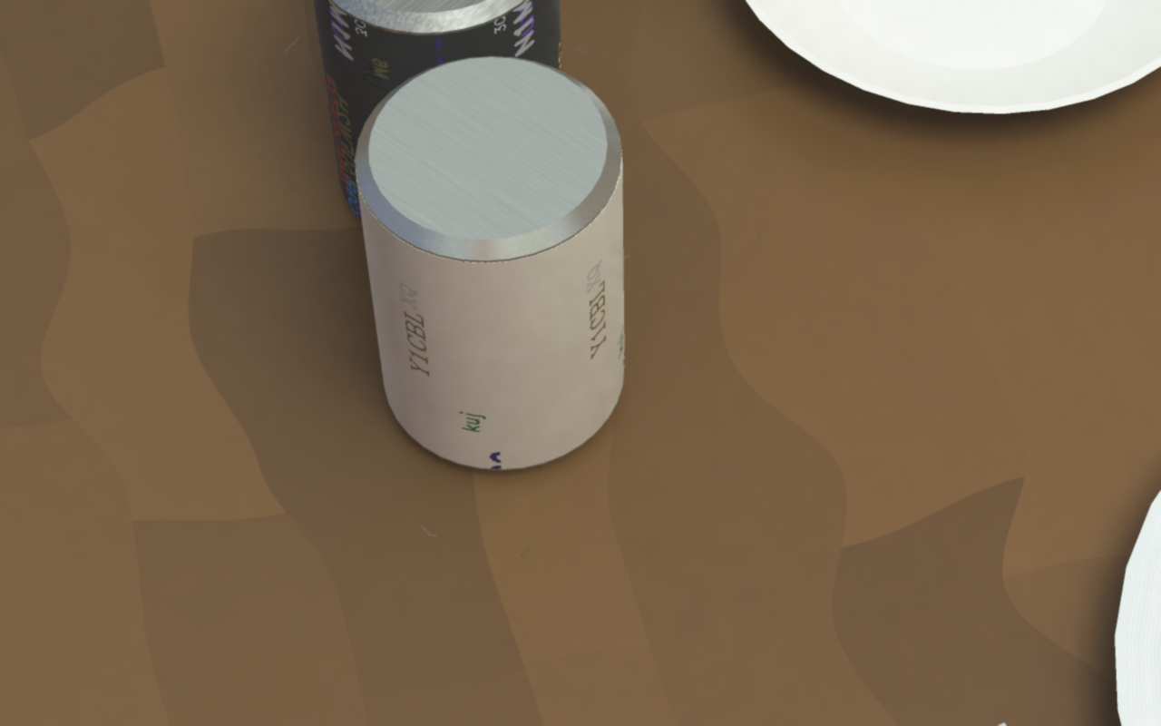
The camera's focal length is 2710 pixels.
To fit around the can at (x=495, y=259), the fingers should spread 3 inches.
The estimated depth of the can at (x=495, y=259) from the camera is 29 inches.
End to end, the can at (x=495, y=259) spans about 5 inches.
